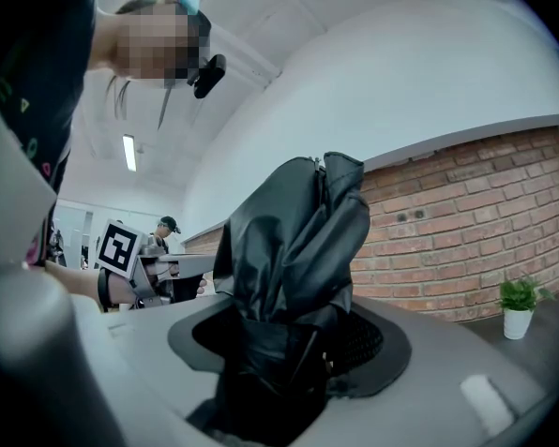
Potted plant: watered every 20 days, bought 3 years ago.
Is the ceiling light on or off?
On
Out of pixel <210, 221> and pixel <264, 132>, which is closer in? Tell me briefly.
The closer one is pixel <264, 132>.
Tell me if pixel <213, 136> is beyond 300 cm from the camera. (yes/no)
No.
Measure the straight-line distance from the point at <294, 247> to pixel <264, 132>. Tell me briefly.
Looks like 114 cm.
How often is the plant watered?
Every 20 days
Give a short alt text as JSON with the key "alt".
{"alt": "A black, wrinkled item standing on a table in a room with a brick wall, with people at the left"}
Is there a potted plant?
Yes, on the right.
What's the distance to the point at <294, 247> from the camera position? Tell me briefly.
7 cm.
